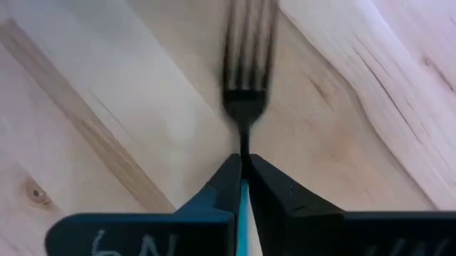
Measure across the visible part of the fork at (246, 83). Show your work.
Physical span ≈ 2.2 cm
Endpoints: (221, 81), (269, 85)
Apparent span = √((269 − 221)² + (85 − 81)²) = 48 px
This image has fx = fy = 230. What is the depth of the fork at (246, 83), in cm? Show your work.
Depth = focal length × physical span ÷ apparent span = 230 × 2.2 ÷ 48 = 10.5 cm
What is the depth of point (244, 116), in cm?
10.5
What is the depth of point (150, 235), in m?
0.03
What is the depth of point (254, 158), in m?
0.10
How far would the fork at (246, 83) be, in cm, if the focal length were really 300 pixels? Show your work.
Depth = focal length × physical span ÷ apparent span = 300 × 2.2 ÷ 48 = 13.8 cm
